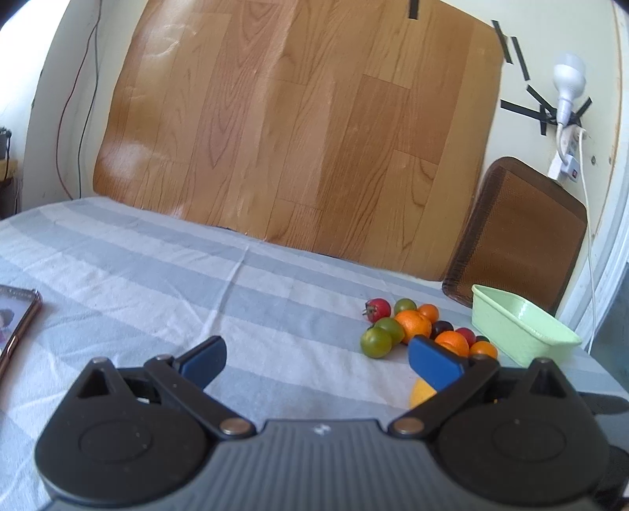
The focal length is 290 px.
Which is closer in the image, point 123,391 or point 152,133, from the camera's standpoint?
point 123,391

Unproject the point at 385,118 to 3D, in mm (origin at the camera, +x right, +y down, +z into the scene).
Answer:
(113, -269, 463)

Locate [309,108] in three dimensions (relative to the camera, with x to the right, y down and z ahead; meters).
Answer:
(-0.022, -0.283, 0.457)

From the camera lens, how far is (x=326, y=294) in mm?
355

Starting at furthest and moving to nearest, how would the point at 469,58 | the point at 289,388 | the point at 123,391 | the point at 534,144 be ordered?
the point at 534,144 > the point at 469,58 > the point at 289,388 > the point at 123,391

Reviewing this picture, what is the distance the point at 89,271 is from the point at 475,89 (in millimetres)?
666

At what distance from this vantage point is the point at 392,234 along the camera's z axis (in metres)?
0.539

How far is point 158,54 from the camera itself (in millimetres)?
395

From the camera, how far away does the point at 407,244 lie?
0.546 metres

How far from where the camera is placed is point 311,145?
480mm

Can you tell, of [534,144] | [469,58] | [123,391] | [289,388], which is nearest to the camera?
[123,391]

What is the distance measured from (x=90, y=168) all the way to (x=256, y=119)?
392 millimetres

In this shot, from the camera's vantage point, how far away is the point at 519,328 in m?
0.305

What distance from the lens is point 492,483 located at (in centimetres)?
3.6

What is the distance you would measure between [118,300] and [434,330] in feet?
1.059

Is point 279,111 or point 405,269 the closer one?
point 279,111

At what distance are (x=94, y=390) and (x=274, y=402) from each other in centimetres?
12.7

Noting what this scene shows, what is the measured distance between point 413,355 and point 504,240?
1.718 ft

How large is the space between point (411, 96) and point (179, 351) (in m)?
0.522

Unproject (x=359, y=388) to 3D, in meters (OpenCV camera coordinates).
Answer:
(0.029, 0.091, 0.212)

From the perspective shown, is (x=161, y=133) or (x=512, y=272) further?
(x=512, y=272)

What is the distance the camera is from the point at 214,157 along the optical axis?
48.5cm

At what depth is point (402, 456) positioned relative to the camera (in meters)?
0.049
